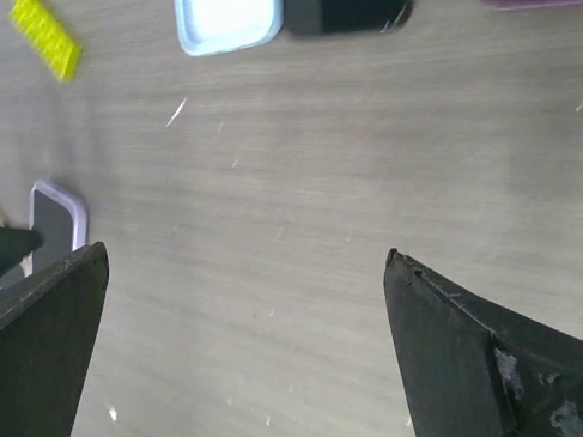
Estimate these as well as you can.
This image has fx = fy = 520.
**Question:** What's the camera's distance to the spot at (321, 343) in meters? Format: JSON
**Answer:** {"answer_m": 0.305}

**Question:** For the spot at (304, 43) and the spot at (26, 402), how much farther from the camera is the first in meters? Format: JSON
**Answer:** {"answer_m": 0.179}

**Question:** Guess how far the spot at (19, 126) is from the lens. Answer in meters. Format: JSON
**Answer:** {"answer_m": 0.480}

